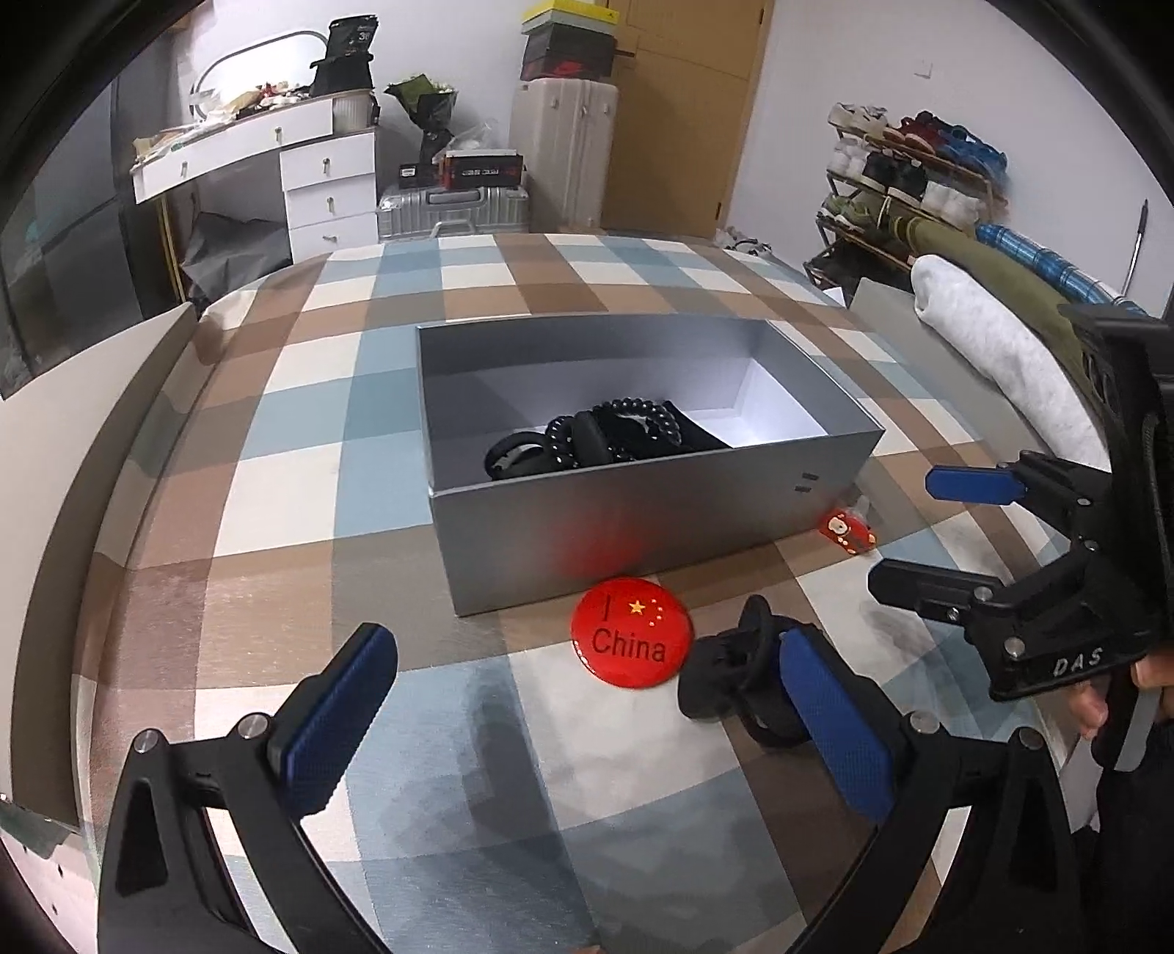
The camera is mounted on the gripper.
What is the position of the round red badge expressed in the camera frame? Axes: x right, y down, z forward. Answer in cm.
(1.5, 4.5, 15.6)
